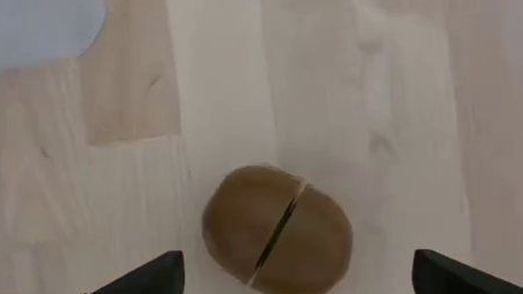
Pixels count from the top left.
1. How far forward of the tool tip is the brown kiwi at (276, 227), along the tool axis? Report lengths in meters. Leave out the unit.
0.041
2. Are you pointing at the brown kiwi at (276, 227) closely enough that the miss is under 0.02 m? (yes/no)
Yes
